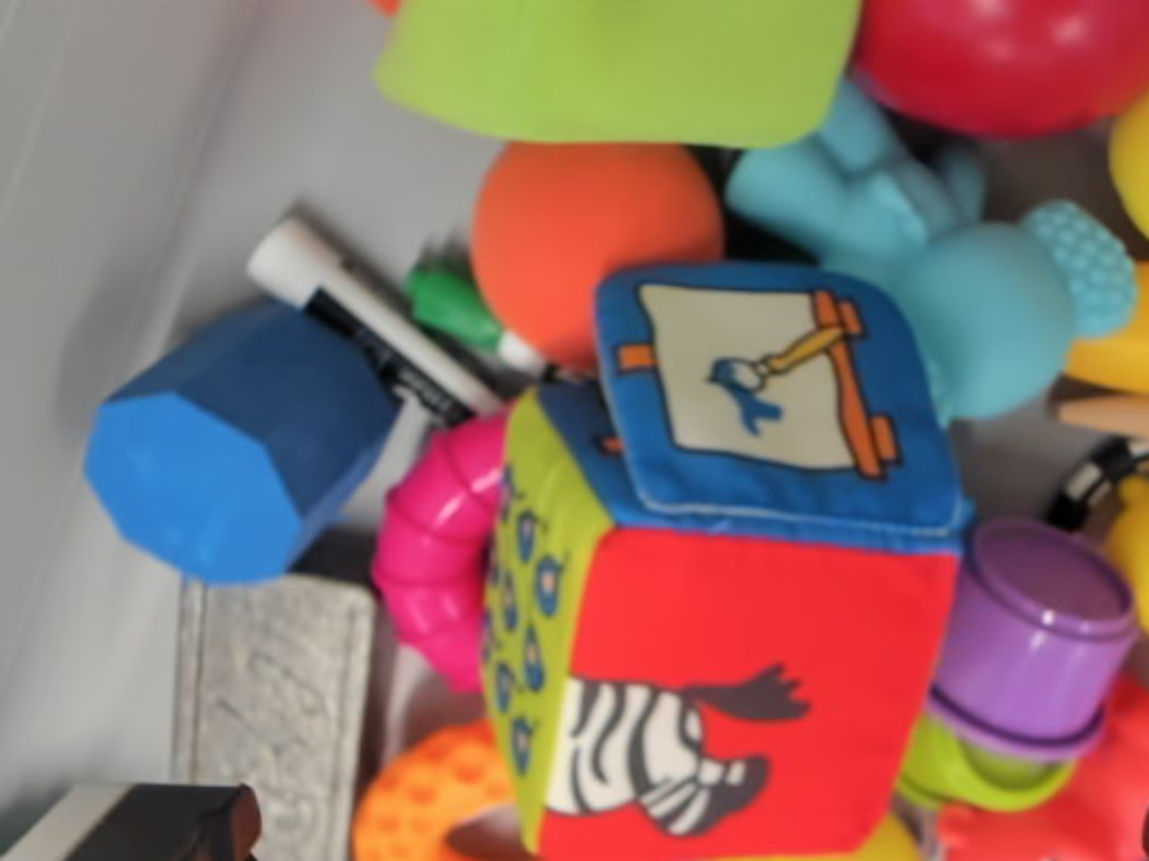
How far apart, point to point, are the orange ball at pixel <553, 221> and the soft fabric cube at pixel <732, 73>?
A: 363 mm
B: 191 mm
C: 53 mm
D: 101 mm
C: 53 mm
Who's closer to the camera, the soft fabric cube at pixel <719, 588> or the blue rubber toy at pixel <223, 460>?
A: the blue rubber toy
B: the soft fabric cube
B: the soft fabric cube
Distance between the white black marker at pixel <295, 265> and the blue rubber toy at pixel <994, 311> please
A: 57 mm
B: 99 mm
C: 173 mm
C: 173 mm
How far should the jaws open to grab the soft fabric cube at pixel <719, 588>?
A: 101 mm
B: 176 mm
A: 101 mm
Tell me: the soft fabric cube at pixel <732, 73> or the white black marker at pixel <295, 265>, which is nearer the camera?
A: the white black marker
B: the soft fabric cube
B: the soft fabric cube
